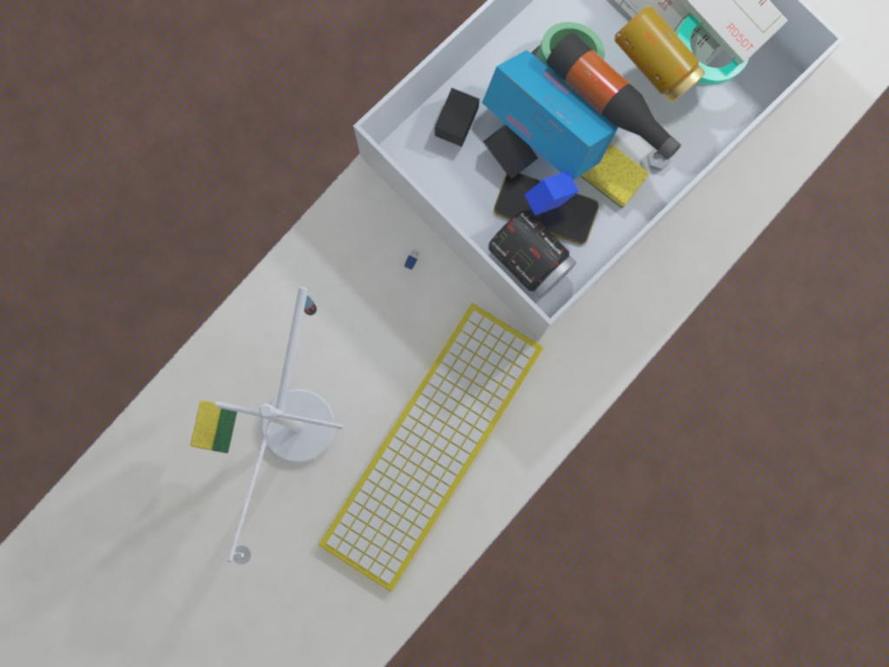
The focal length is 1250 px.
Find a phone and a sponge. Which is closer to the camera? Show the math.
Phone: at (556, 220), depth ≈ 193.9 cm
Sponge: at (213, 427), depth ≈ 171.8 cm
Comparison: 171.8 < 193.9
Closer: sponge
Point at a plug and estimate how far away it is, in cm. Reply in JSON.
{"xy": [411, 259], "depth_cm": 193.4}
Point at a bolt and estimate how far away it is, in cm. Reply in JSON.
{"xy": [242, 555], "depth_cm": 155.1}
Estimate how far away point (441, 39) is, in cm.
264.9
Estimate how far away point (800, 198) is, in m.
2.609
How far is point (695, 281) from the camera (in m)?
1.939
